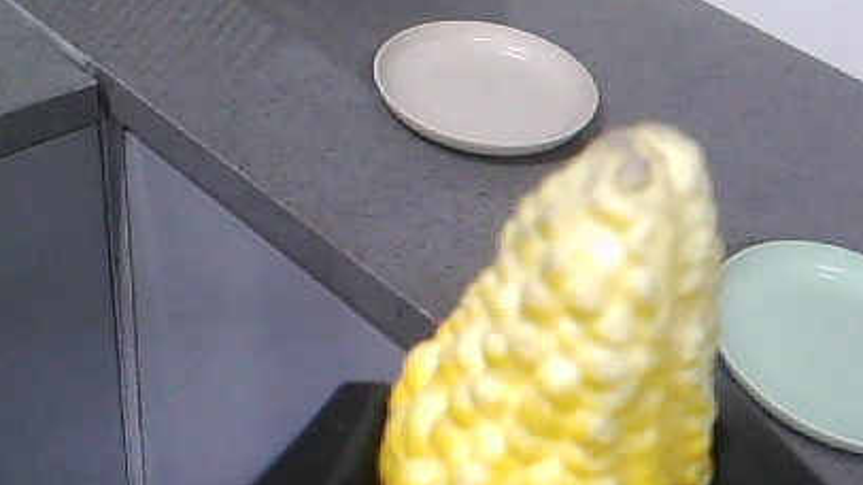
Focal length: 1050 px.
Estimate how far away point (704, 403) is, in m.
0.106
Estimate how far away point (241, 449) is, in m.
1.015
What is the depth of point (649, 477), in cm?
9.9
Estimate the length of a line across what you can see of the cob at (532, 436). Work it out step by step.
Actual size ≈ 3.3 cm
Endpoints: (387, 421), (710, 455)
Size in pixels = √((710 − 387)² + (455 − 421)²) = 325 px
